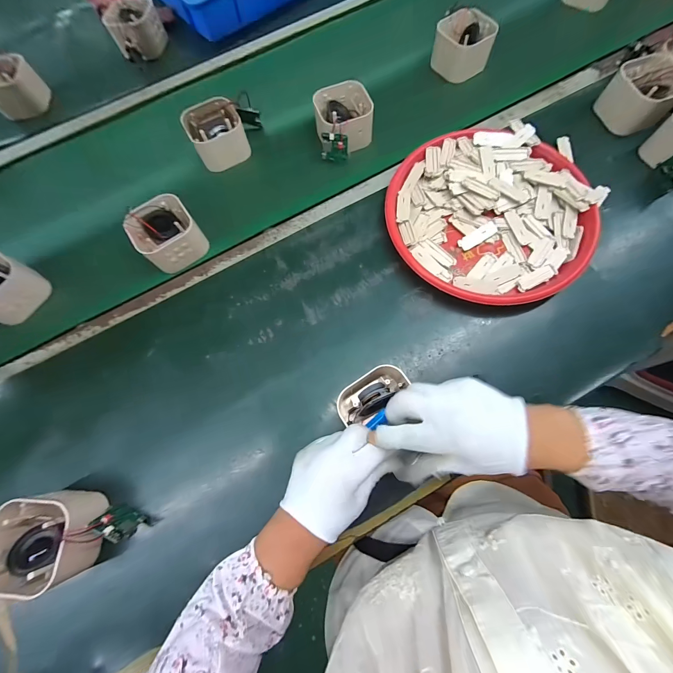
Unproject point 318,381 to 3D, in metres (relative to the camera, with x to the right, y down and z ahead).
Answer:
(-0.024, 0.061, 0.420)

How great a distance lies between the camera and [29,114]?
1.900 feet

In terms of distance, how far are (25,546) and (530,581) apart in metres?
0.499

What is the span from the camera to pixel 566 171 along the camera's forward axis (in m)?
0.451

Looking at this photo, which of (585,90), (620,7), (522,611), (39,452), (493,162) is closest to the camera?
(522,611)

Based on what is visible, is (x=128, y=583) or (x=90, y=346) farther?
(x=90, y=346)

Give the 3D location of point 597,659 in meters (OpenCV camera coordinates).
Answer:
(0.145, 0.179, 0.169)

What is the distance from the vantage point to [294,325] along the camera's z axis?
0.437 metres

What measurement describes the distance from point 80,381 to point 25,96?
56.4 cm

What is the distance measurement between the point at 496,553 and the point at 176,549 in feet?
1.135

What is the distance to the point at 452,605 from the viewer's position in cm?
21.1

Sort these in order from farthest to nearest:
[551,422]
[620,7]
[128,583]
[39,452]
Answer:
[620,7] → [39,452] → [128,583] → [551,422]

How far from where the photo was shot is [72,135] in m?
0.587

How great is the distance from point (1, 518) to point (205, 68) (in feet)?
2.603

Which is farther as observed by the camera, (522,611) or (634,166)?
(634,166)

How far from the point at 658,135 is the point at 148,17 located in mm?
928

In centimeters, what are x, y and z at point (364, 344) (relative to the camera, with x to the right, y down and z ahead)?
(4.0, 1.0, 42.6)

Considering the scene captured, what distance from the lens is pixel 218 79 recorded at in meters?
0.582

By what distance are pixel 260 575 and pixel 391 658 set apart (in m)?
0.144

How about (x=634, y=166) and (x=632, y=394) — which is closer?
(x=634, y=166)

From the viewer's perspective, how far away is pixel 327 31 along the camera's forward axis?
0.650 m

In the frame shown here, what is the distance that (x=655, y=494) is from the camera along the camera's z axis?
0.876 feet

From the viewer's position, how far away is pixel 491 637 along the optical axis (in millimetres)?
182
